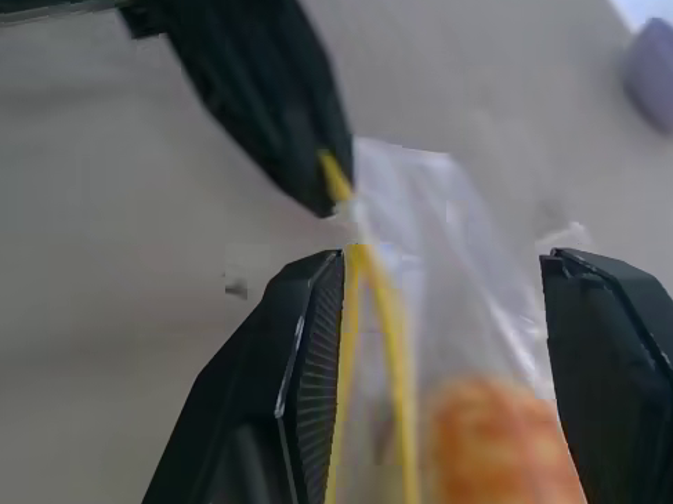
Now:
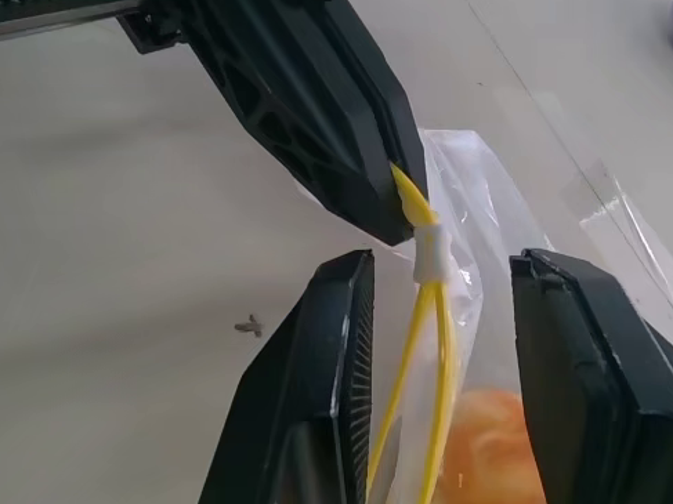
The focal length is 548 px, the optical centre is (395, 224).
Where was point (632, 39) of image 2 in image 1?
[591, 82]
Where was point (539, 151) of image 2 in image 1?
[504, 174]
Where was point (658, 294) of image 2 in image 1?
hidden
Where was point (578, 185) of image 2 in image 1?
[536, 208]
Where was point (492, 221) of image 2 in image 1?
[461, 232]
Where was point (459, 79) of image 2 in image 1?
[438, 102]
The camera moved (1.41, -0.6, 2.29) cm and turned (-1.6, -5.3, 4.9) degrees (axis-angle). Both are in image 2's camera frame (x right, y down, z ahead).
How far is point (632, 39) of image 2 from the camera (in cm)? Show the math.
Match in image 1: (591, 82)
Lens distortion: small
With the camera's turn undone = (591, 82) rotated by (1.6, 5.3, -4.9) degrees = (638, 41)
Shift in x = 638 - 632 = 6 px, too small to triangulate
Depth by eye: about 45.2 cm
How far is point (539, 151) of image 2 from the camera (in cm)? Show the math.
Match in image 1: (504, 174)
Lens distortion: small
With the camera's turn undone = (504, 174) rotated by (1.6, 5.3, -4.9) degrees = (553, 146)
Shift in x = 553 - 539 = 14 px
Pixels from centre = 553 - 395 = 158 px
Depth = (focal length * move right - pixels from centre * move ahead) / shift = (548 * 1.41 - 158 * 2.29) / 14 = (772.68 - 361.82) / 14 = 410.86 / 14 = 29.3 cm
